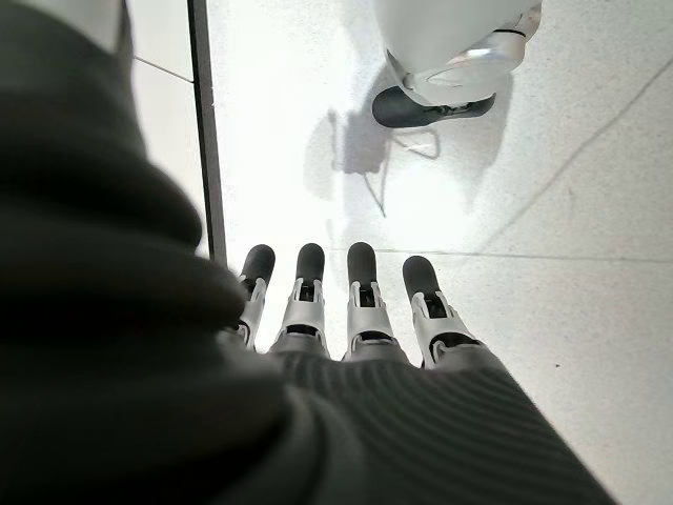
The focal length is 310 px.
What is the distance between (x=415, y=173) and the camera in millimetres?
501

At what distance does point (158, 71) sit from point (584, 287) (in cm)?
68.0

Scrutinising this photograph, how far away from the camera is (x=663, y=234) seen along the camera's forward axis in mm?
426

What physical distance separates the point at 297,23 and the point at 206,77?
0.587 ft

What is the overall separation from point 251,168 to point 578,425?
711mm

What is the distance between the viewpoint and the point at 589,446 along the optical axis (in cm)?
51.0

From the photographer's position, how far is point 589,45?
1.317 feet

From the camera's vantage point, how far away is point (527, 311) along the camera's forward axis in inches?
19.56

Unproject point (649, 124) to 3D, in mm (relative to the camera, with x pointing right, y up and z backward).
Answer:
(457, 175, -403)

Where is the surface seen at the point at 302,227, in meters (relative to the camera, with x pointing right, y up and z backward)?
(-0.012, 0.050, -0.572)

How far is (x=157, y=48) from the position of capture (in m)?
0.405

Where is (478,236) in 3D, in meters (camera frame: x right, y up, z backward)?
(0.270, 0.030, -0.494)

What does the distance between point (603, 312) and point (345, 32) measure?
23.05 inches

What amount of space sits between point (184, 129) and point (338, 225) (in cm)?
28.5

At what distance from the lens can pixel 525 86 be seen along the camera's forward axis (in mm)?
433

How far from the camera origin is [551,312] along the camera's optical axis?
1.599 feet

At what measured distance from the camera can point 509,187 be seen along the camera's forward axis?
0.466 m

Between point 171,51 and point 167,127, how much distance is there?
0.348 feet
